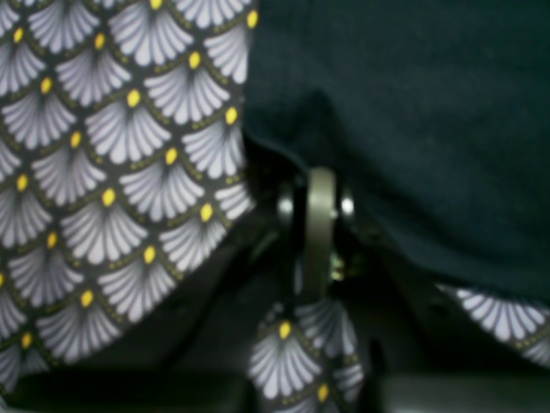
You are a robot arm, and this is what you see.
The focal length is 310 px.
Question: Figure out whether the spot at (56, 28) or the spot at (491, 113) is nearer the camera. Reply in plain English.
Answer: the spot at (491, 113)

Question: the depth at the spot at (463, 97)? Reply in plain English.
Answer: Roughly 11.9 centimetres.

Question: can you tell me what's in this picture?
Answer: a blurry close-up of a robot gripper at a plain dark teal cloth lying over a black and white fan-patterned fabric with yellow dots.

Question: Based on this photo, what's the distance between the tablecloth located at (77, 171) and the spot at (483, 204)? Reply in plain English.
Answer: Roughly 16.0 centimetres in a straight line.

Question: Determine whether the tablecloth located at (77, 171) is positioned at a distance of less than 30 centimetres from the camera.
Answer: yes

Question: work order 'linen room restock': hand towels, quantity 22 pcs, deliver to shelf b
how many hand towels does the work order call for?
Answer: it calls for 22 pcs of hand towels.

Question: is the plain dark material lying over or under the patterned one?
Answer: over

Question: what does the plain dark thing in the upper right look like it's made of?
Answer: some kind of fabric

